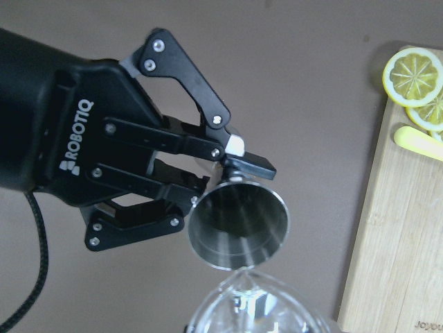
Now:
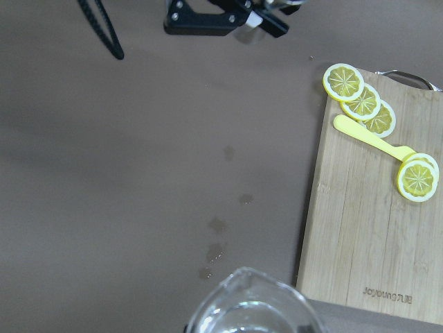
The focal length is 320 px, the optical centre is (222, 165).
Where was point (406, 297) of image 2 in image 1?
out of view
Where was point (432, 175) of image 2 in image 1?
out of view
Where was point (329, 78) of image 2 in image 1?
[393, 73]
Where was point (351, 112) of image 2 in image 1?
[422, 120]
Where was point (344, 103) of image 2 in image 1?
[411, 109]
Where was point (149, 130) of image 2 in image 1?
hidden
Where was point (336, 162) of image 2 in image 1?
[394, 187]
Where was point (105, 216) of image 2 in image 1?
[131, 259]
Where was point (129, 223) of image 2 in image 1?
[156, 265]
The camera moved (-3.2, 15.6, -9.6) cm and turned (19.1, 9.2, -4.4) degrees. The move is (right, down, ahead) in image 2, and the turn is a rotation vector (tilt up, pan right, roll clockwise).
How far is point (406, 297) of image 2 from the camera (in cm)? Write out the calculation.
In image 1: out of view, so can't triangulate
Depth ≈ 42.3 cm
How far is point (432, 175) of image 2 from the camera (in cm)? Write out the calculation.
In image 1: out of view, so can't triangulate
Depth ≈ 44.2 cm
